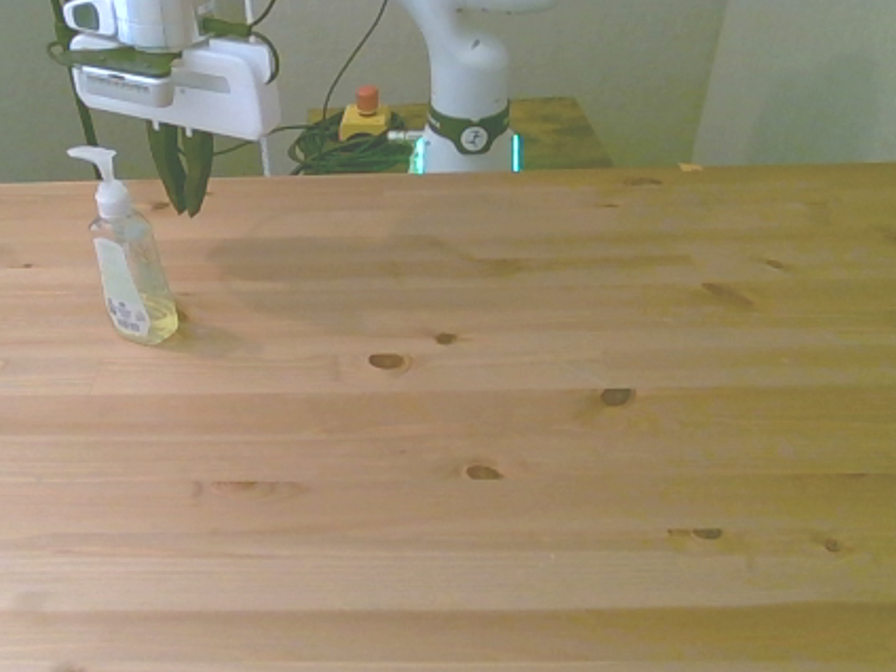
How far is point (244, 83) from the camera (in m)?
0.678
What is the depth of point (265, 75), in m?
0.684
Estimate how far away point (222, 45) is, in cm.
68.2
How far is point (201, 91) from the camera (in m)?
0.703
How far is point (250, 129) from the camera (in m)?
0.699
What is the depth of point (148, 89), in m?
0.728
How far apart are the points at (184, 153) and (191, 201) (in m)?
0.051
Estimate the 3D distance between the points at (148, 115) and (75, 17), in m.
0.103
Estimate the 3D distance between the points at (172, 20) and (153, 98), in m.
0.089
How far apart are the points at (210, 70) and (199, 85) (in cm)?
1.8
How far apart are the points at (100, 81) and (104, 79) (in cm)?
0.6
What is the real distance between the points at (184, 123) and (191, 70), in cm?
5.6
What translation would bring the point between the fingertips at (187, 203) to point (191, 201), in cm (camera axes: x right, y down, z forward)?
0.8, -0.1, -2.0
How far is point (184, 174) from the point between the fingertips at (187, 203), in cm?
4.3
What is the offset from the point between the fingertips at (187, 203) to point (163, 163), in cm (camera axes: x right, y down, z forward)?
-1.6, -3.6, -2.8
